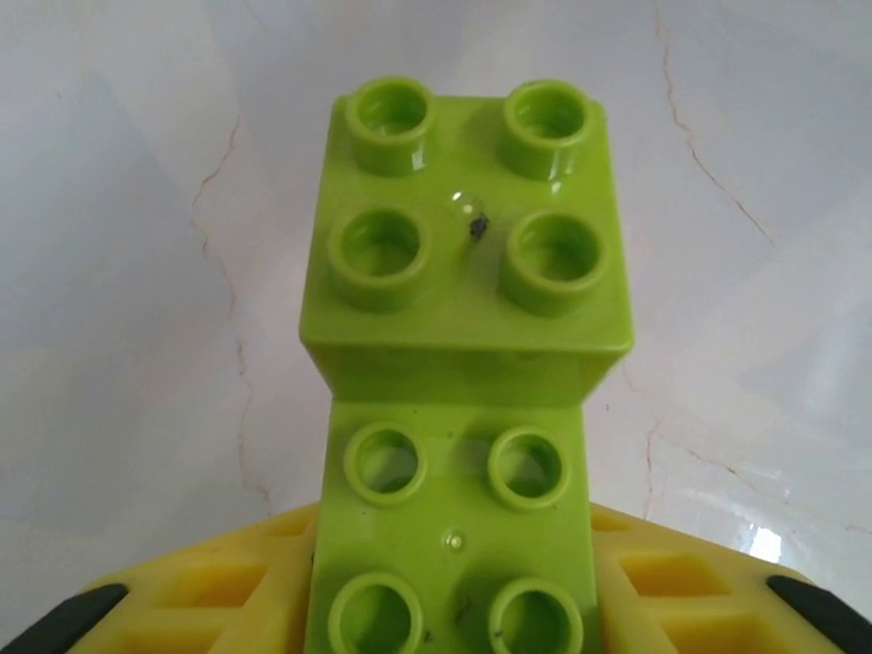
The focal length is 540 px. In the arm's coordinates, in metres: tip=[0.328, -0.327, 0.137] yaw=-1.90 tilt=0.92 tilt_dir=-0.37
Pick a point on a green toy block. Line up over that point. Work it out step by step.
Green toy block: pixel (470, 314)
Spot straight below the gripper: (445, 525)
Gap right in the picture ≈ 0.001 m
Gap up in the picture ≈ 0.016 m
Picture right, in the arm's axes = (cos(yaw), sin(yaw)) = (cos(-1.90), sin(-1.90)) = (-0.323, -0.946)
Picture up, in the arm's axes = (-sin(yaw), cos(yaw)) = (0.946, -0.323)
Move = gap right × picture right + gap up × picture up = 0.001 × (-0.323, -0.946) + 0.016 × (0.946, -0.323) = (0.015, -0.006) m
Target = tip + move = (0.328, -0.327) + (0.015, -0.006) = (0.343, -0.333) m
Distance to move = √(0.015² + (-0.006)²) = 0.016 m
Lined up before moving (within 0.02 m)? 0.016 < 0.02, so yes
